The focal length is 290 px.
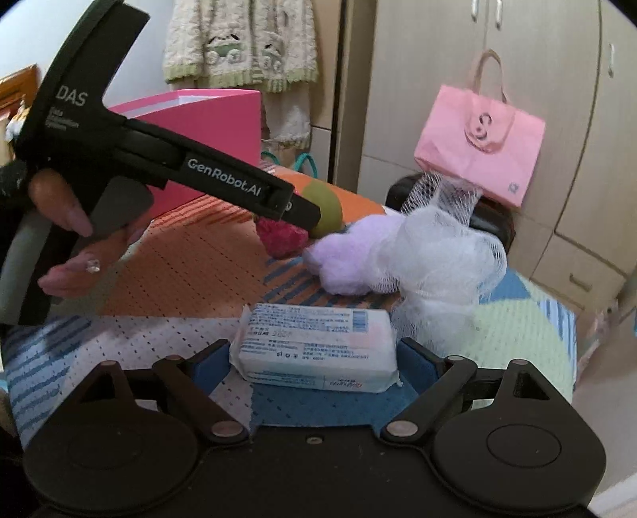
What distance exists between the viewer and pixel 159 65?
1.054 m

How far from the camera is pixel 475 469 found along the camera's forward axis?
0.134ft

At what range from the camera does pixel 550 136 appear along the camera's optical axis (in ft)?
1.833

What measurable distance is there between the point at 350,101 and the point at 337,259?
1.100 metres

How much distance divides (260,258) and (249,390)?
0.117 meters

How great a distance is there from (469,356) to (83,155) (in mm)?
235

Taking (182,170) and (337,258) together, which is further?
(337,258)

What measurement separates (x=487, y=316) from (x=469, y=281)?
99mm

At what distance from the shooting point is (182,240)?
24.8cm

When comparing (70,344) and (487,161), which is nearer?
(70,344)

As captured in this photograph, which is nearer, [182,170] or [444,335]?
[182,170]

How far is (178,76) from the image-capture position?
688 mm

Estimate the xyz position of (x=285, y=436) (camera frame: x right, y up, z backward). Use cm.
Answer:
(-0.6, -3.4, -5.7)

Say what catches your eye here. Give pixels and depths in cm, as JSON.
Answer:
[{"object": "lilac plush", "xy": [346, 259], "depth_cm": 18.9}]

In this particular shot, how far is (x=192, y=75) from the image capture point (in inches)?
27.79

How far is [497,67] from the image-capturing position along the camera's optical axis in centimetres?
55.0

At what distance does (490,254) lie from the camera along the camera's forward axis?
0.391 feet

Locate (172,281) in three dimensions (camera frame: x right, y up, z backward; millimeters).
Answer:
(-106, -3, -207)
